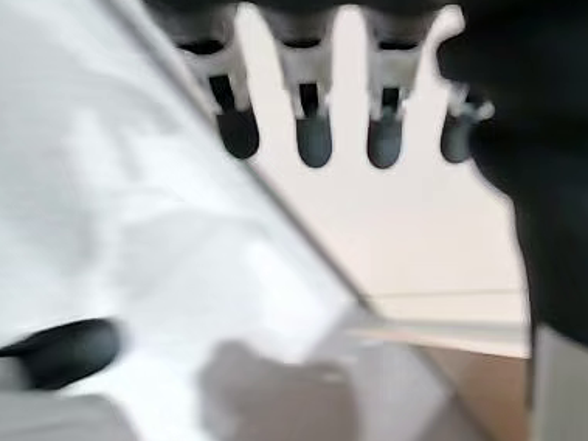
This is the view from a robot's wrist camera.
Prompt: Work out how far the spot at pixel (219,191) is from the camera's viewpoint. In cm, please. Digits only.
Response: 77.4

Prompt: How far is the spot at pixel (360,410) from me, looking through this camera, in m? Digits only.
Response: 0.735

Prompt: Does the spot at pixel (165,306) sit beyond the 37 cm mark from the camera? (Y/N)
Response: Y

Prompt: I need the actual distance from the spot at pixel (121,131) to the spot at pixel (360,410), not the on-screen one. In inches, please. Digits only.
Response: 21.3

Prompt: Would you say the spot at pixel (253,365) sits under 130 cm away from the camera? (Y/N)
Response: Y

